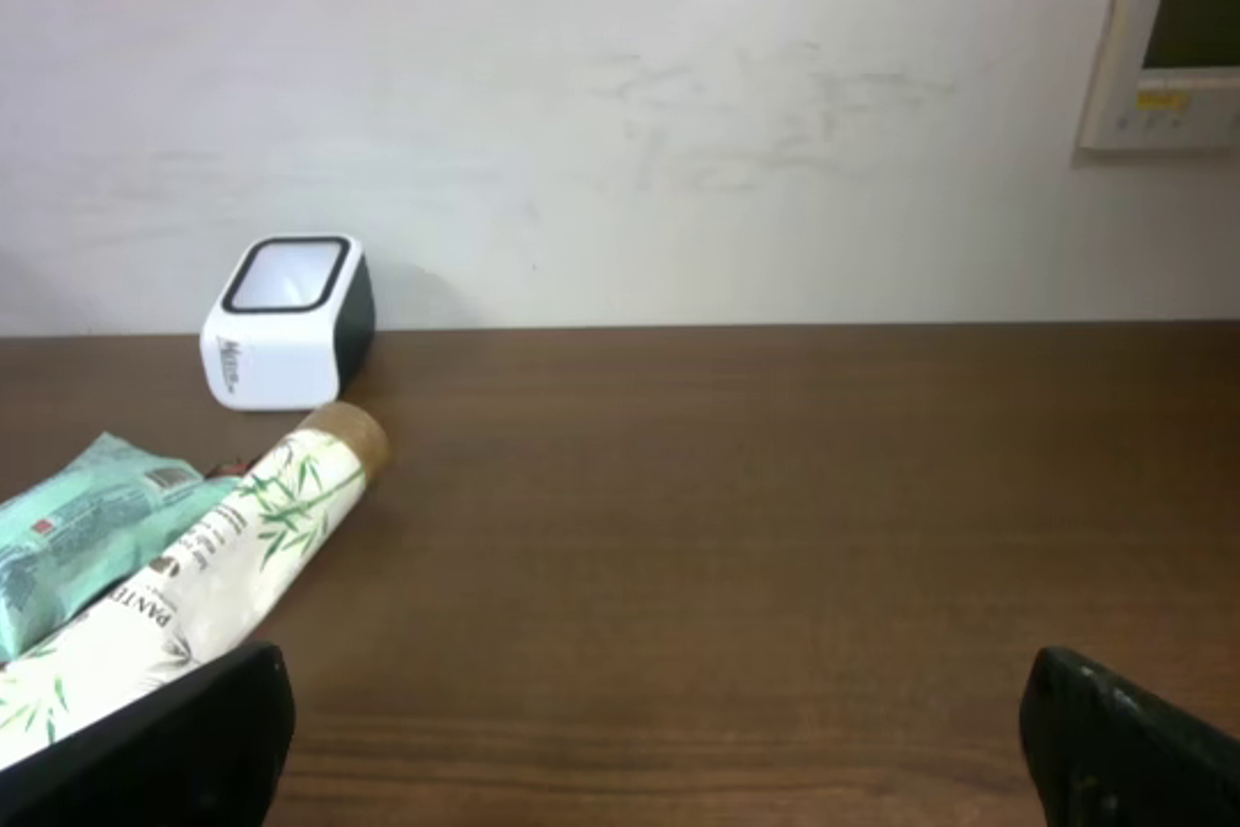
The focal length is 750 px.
Operator: To move the white barcode scanner off the picture by the shortest route, should it be slid left or right?
a) left b) right
Robot: a) left
Operator: For a time-of-flight sensor at the lens, would the white barcode scanner or the teal packet located at column 24, row 563 return its echo later? Choose the teal packet located at column 24, row 563 or the white barcode scanner.
a) the white barcode scanner b) the teal packet
Robot: a) the white barcode scanner
Operator: If the white barcode scanner were dragged vertically to the bottom of the photo, would the bottom-right quarter contain it?
a) yes b) no
Robot: b) no
Operator: Towing the white barcode scanner and the teal packet located at column 24, row 563 away from the lens together, is the teal packet located at column 24, row 563 the trailing one?
a) yes b) no
Robot: a) yes
Operator: Cropping away the upper part of the picture bit by bit, which of the teal packet located at column 24, row 563 or the white barcode scanner is the last to remain?
a) the white barcode scanner b) the teal packet
Robot: b) the teal packet
